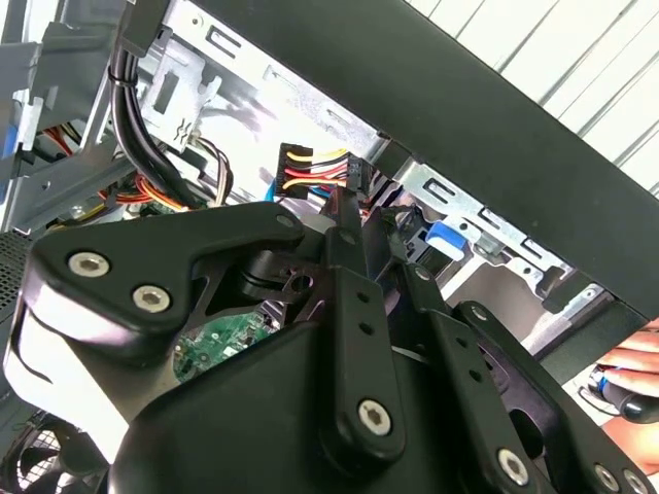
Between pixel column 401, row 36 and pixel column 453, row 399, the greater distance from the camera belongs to pixel column 401, row 36.
